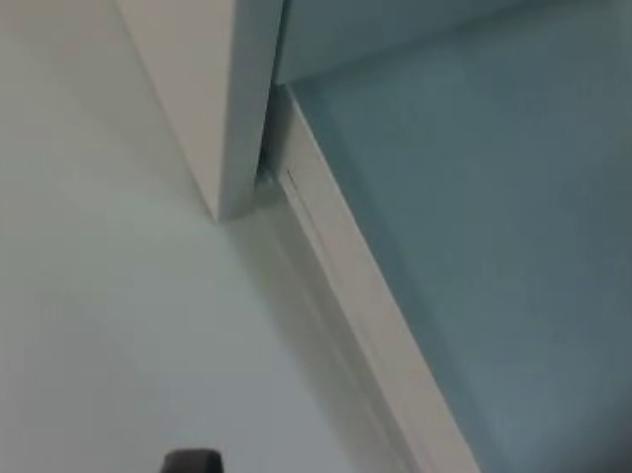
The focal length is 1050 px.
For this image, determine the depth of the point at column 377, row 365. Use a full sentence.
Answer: Relative to the camera, the point at column 377, row 365 sits at a depth of 16.1 inches.
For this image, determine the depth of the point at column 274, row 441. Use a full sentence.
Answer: Relative to the camera, the point at column 274, row 441 sits at a depth of 15.7 inches.
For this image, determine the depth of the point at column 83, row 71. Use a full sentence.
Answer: Relative to the camera, the point at column 83, row 71 sits at a depth of 17.9 inches.
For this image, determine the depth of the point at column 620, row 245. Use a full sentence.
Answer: Relative to the camera, the point at column 620, row 245 sits at a depth of 17.5 inches.
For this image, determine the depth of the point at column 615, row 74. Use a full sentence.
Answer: Relative to the camera, the point at column 615, row 74 sits at a depth of 18.5 inches.
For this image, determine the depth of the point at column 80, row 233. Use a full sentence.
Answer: Relative to the camera, the point at column 80, row 233 sits at a depth of 16.7 inches.
